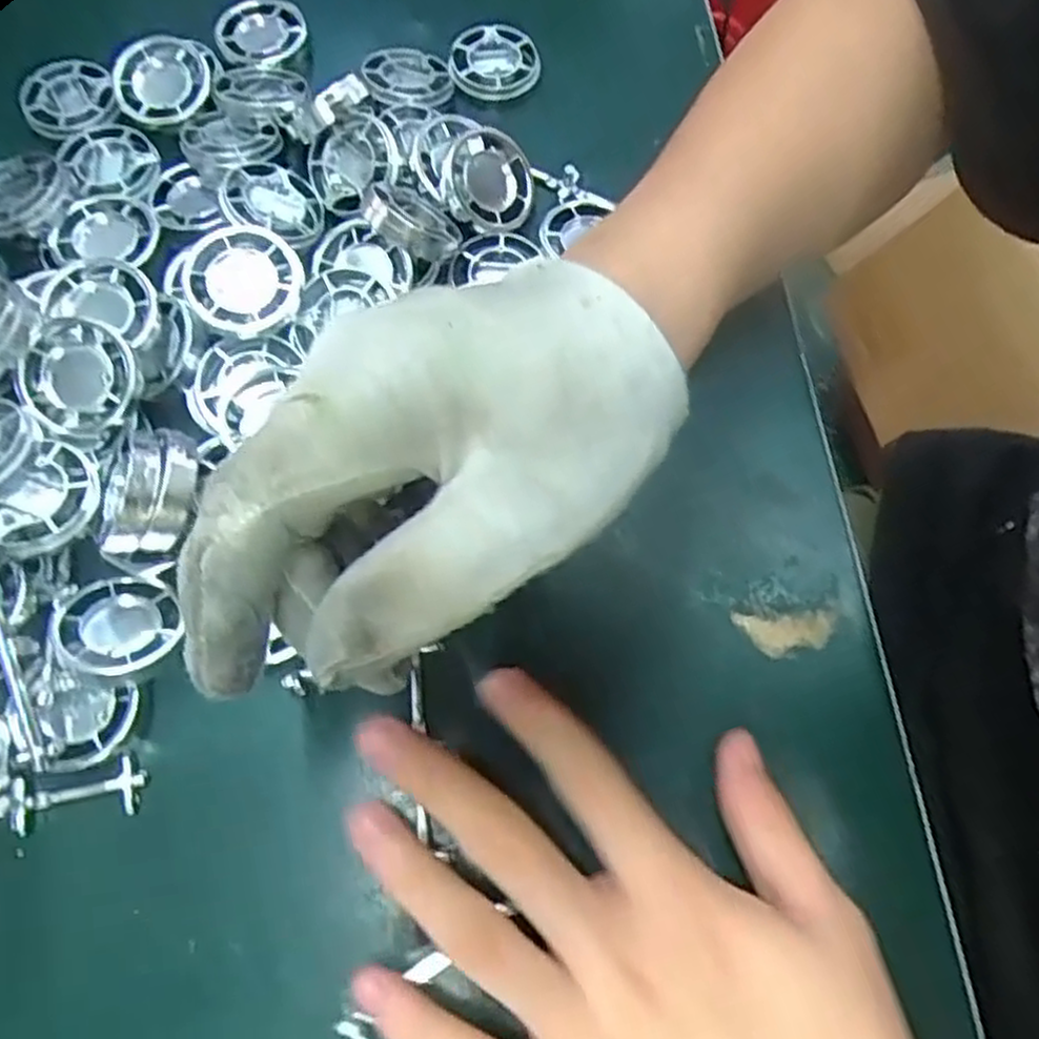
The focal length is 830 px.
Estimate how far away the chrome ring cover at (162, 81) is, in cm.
34.7
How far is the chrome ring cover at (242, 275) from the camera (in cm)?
28.9
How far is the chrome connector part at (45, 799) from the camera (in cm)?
25.1
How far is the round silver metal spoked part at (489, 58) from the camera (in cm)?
36.9
